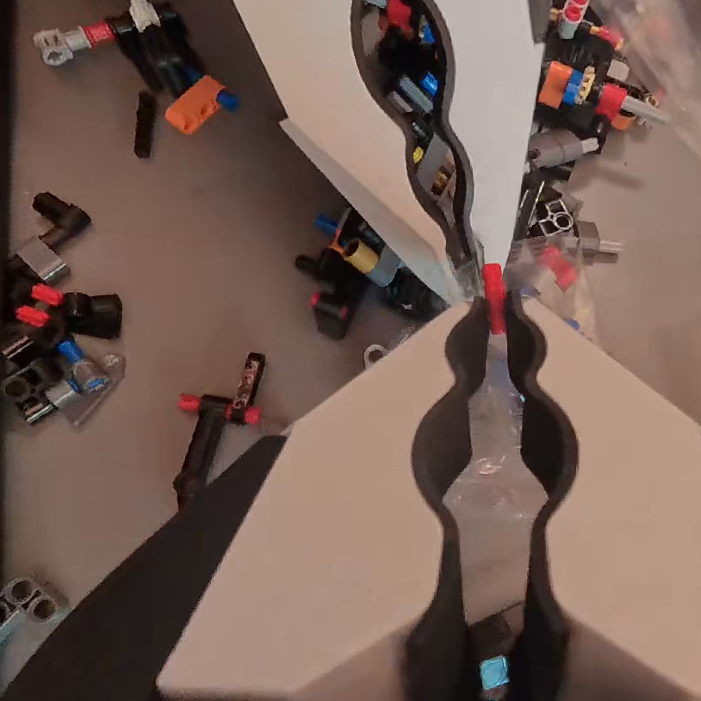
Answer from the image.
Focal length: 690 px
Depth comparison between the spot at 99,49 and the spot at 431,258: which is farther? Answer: spot at 99,49
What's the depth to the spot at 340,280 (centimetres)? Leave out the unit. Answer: 23.2
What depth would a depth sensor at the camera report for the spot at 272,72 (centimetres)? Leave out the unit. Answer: 15.3
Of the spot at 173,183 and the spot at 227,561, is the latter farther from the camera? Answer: no
